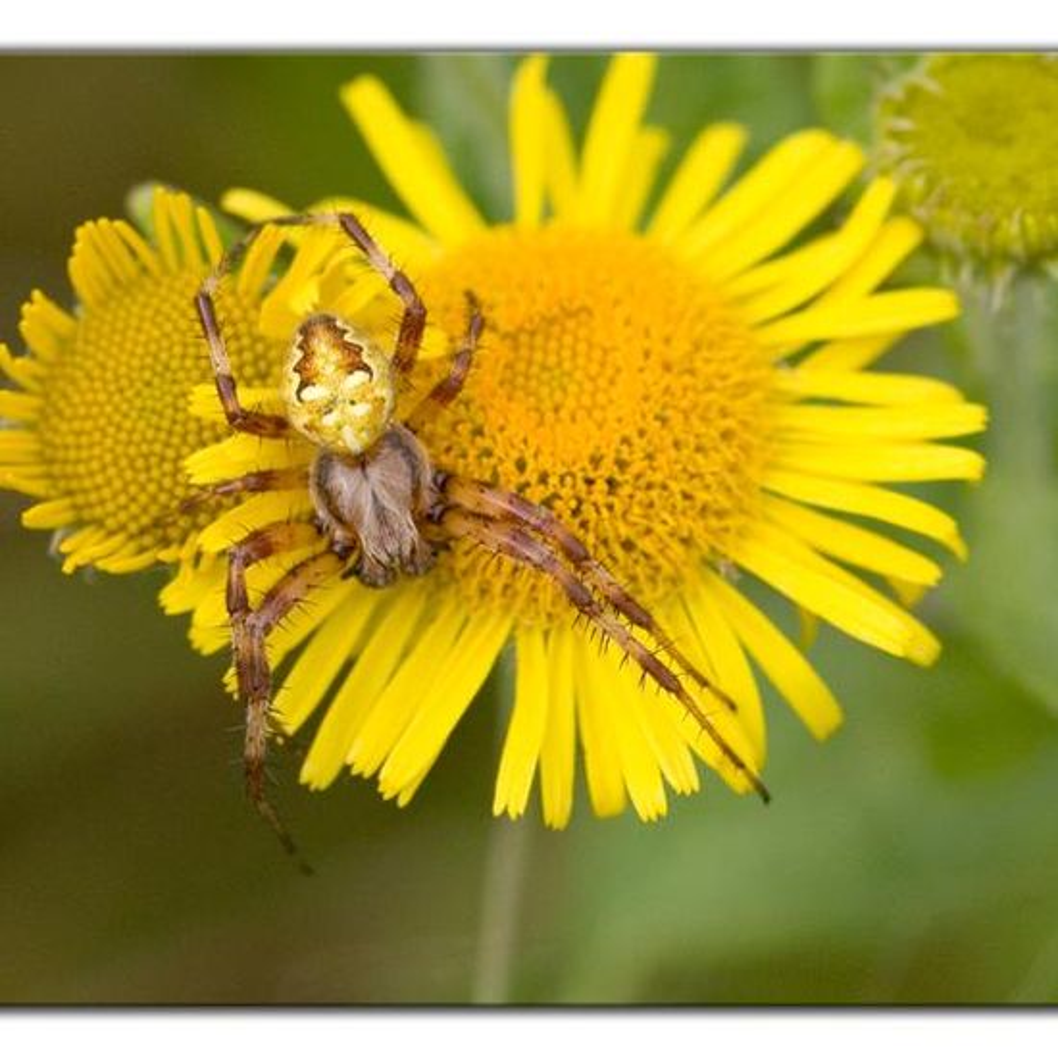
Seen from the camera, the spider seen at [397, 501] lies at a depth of 2.9 in.
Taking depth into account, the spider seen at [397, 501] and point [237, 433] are 0.2 in apart.
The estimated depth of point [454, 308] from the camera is 3.1 in.
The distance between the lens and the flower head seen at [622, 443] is 3.0 in.
